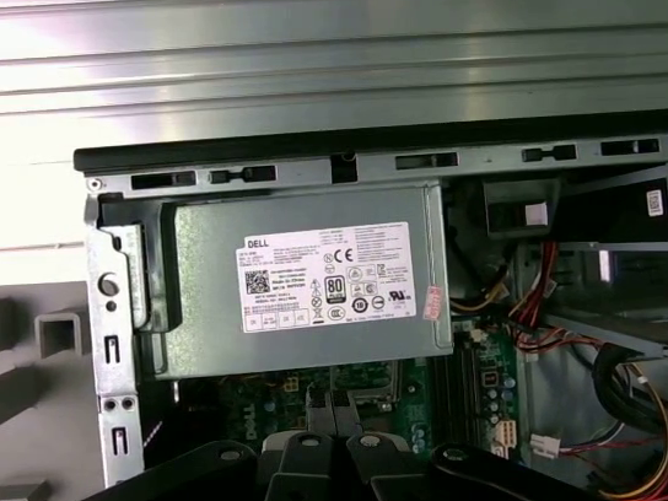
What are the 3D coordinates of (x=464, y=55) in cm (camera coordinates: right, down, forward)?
(10.1, -15.1, 38.2)

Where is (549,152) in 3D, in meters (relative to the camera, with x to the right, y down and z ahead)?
(0.094, -0.043, 0.216)

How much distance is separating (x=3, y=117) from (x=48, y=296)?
0.461ft

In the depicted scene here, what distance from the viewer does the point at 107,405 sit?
0.634ft

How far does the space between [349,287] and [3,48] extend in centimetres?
33.7

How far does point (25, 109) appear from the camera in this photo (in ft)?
1.164

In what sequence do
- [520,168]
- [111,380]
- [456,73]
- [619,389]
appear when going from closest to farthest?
1. [111,380]
2. [520,168]
3. [619,389]
4. [456,73]

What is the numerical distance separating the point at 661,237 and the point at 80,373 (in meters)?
0.380

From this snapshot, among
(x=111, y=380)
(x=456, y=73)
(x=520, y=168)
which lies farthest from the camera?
(x=456, y=73)

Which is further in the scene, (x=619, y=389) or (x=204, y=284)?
(x=619, y=389)

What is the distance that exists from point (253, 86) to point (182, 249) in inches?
7.95

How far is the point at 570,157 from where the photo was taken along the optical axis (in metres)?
0.218

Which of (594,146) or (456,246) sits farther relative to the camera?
(456,246)

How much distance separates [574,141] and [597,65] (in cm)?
22.3

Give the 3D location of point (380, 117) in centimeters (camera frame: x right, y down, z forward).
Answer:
(3.5, -10.2, 37.7)

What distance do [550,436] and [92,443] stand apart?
0.354 m

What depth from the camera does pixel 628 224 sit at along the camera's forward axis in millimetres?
266

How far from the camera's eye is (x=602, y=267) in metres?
0.383

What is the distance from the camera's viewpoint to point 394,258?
0.720 ft

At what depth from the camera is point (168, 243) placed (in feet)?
0.680

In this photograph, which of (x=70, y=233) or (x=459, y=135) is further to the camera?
(x=70, y=233)

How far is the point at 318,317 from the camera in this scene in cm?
21.7

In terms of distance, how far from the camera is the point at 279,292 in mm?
215
